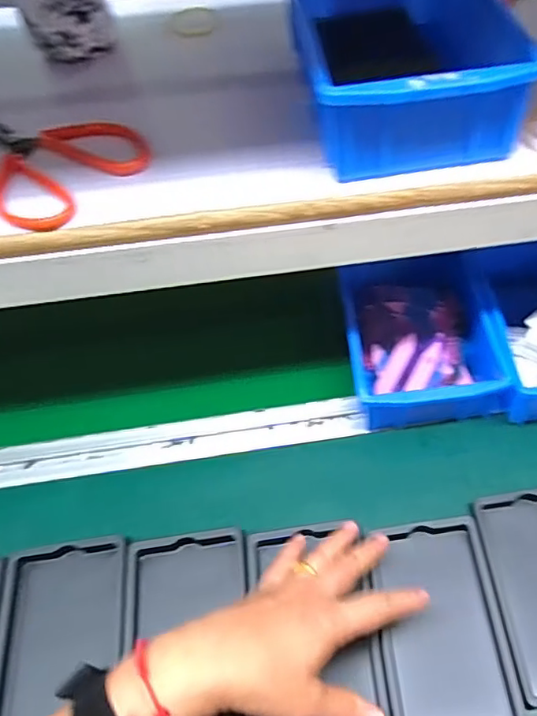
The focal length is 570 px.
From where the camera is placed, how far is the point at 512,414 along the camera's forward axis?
0.493 metres

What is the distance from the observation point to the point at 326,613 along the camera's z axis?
0.333m

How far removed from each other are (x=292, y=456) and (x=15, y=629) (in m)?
0.254

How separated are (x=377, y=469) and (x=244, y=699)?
0.253 m

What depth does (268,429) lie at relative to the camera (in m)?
0.539

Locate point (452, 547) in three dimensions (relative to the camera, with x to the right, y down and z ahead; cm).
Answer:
(15.3, 15.8, 43.6)

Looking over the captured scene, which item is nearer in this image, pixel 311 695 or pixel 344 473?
pixel 311 695

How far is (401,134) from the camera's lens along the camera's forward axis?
0.344 metres

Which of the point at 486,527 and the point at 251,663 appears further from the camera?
the point at 486,527

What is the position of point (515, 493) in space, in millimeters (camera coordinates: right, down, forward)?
(212, 117, 448)

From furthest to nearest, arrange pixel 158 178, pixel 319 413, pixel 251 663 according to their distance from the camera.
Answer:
pixel 319 413, pixel 158 178, pixel 251 663

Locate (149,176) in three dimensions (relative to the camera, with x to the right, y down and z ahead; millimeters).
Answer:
(-72, -115, 402)

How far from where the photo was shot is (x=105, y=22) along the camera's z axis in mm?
479

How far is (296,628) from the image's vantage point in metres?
0.320

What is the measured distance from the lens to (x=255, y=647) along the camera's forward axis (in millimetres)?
305

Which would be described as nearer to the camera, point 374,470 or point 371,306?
point 374,470

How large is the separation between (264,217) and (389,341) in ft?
0.737

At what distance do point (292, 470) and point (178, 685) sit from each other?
245mm

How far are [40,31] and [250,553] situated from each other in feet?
1.385

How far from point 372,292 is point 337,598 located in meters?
0.335

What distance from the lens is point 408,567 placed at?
43.1cm

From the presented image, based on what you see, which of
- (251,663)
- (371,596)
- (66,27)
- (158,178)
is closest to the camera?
(251,663)

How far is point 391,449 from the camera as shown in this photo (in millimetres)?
510
